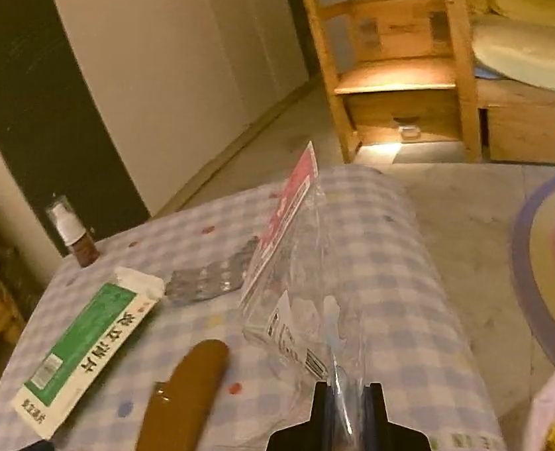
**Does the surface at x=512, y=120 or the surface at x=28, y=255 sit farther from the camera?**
the surface at x=28, y=255

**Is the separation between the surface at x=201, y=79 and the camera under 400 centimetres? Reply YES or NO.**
YES

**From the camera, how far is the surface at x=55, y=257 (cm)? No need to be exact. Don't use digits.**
one hundred nineteen centimetres

